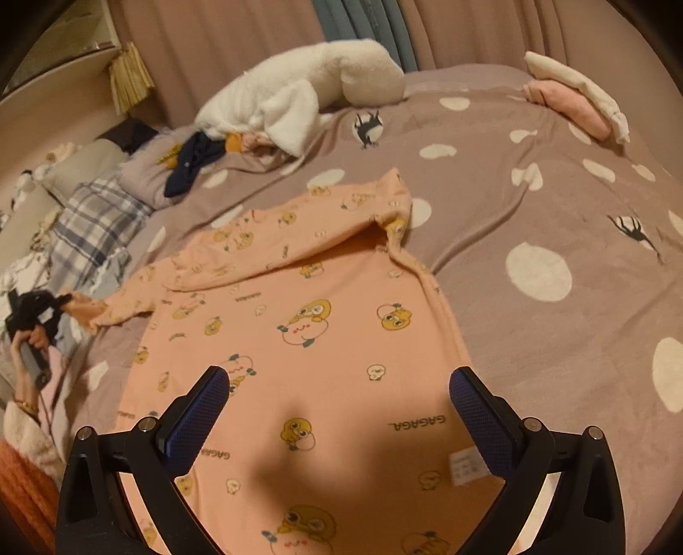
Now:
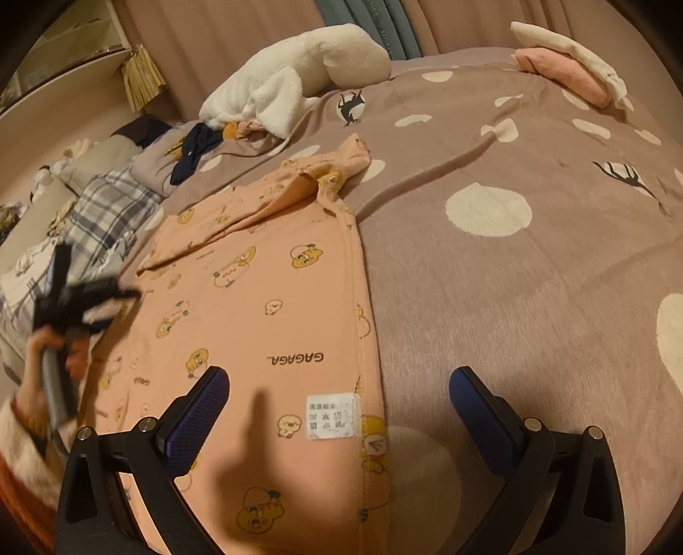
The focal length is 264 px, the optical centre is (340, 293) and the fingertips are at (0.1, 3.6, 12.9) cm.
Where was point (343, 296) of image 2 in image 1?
[446, 360]
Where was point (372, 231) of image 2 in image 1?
[447, 289]
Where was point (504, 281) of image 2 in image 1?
[562, 339]
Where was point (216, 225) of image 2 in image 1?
[256, 260]
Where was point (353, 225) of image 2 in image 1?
[439, 288]
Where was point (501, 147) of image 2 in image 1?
[533, 197]
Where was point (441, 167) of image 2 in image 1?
[494, 223]
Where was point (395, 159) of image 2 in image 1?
[439, 203]
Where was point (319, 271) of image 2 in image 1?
[414, 334]
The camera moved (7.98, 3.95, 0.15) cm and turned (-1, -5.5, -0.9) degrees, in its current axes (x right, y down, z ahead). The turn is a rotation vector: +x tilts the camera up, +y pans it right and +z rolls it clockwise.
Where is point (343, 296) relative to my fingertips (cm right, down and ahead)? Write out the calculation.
Same point in image 1: (446, 360)
Lens distortion: too large to triangulate
Depth by eye ≈ 14.5 cm
Right of the camera = (x - centre x) * depth / focal length = (343 - 340) * 14.5 / 264 = 0.2 cm
Down from the camera = (y - centre y) * depth / focal length = (296 - 293) * 14.5 / 264 = 0.2 cm
From the fingertips = (right, down, depth) - fingertips = (0.2, 0.2, 14.5) - (0.1, 3.6, 12.9) = (0.1, -3.4, 1.6) cm
Between the fingers? no
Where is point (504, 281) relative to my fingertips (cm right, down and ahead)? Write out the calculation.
Same point in image 1: (562, 339)
Lens distortion: too large to triangulate
Depth by eye ≈ 11.5 cm
Right of the camera ≈ 8.3 cm
Down from the camera ≈ -0.6 cm
From the fingertips = (right, down, depth) - fingertips = (8.3, -0.6, 11.5) - (0.1, 3.6, 12.9) = (8.2, -4.2, -1.4) cm
Between the fingers? no
